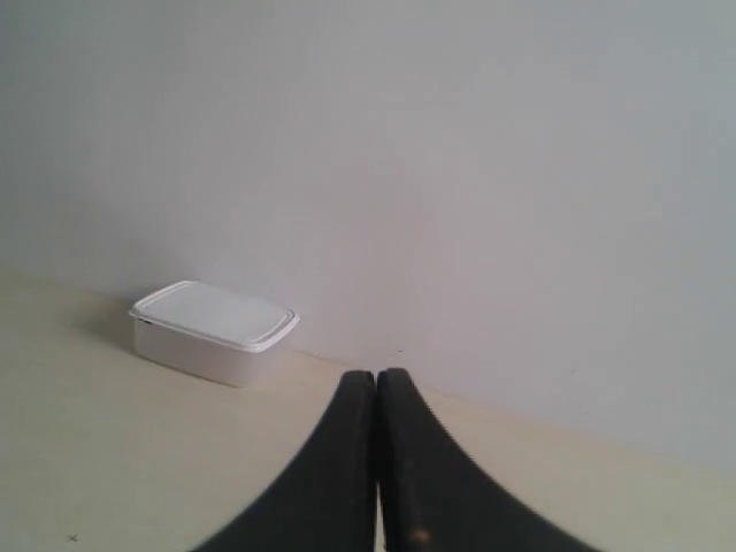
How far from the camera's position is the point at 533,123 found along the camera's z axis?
0.63 meters

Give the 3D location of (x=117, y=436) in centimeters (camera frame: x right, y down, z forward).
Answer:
(-24.7, 18.3, 56.9)

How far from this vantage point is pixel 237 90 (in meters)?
0.71

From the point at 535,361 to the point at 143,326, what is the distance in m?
0.49

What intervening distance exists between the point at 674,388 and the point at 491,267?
0.839 feet

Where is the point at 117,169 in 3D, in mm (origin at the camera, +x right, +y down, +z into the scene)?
(-345, -116, 791)

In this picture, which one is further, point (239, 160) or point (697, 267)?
point (239, 160)

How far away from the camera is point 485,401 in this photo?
0.75 metres

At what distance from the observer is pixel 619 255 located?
2.132ft

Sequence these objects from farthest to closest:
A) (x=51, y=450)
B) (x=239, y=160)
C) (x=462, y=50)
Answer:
(x=239, y=160) → (x=462, y=50) → (x=51, y=450)

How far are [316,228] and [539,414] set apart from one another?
14.75 inches

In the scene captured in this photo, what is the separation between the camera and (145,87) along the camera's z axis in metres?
0.74

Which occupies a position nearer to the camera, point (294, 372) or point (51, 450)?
point (51, 450)

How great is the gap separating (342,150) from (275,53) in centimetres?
13.9

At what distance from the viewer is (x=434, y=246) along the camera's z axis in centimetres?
70.4

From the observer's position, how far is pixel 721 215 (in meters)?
0.61

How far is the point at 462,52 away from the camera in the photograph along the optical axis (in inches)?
24.83

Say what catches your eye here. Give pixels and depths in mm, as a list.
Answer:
- container (212, 331): 681 mm
- wall (483, 173): 662 mm
